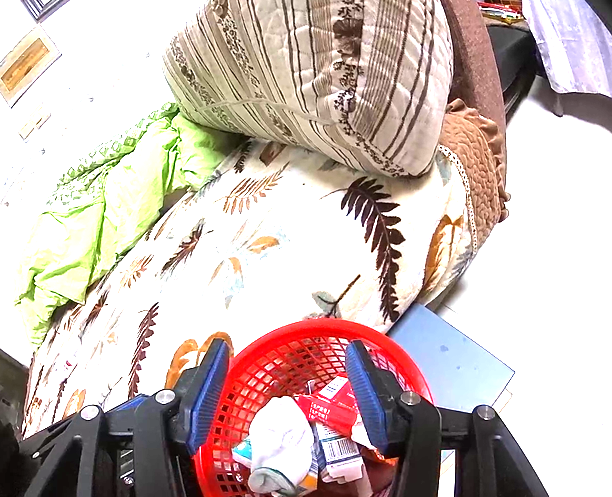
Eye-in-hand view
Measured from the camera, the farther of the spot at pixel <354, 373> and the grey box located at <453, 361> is the grey box located at <453, 361>.
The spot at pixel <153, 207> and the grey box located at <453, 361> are 0.824 meters apart.
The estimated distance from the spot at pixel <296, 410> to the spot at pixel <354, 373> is 0.130 meters.
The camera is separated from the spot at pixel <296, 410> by 0.195 meters.
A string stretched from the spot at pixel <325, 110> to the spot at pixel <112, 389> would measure 0.487 meters.
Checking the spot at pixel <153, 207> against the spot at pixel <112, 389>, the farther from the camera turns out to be the spot at pixel <153, 207>.
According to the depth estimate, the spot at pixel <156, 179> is 0.699 meters from the camera.
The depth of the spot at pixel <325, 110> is 0.266 meters.
